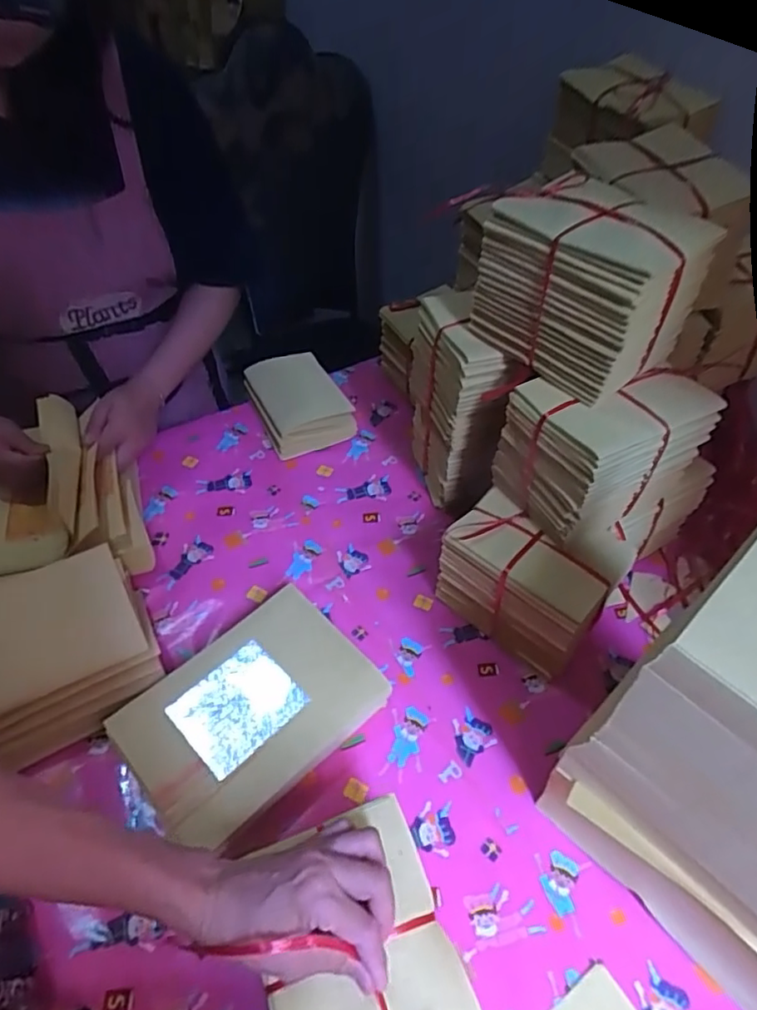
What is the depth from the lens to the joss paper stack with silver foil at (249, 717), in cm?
59.7
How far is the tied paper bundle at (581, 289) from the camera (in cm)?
55.1
